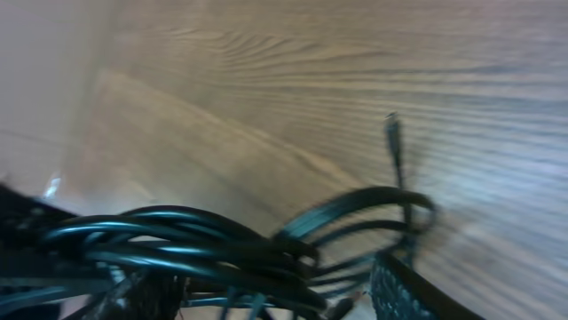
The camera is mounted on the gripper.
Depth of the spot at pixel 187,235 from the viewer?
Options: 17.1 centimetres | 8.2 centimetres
8.2 centimetres
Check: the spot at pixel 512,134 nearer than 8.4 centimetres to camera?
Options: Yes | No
No
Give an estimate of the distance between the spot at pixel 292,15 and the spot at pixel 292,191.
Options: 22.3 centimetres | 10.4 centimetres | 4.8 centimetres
22.3 centimetres
